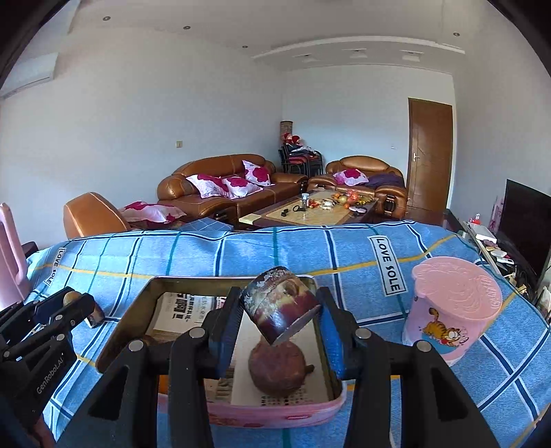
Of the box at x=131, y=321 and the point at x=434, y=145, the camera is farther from the point at x=434, y=145.
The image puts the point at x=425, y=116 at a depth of 2.7 m.
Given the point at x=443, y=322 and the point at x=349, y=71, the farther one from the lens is the point at x=349, y=71.
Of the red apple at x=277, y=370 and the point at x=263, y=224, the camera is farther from the point at x=263, y=224.
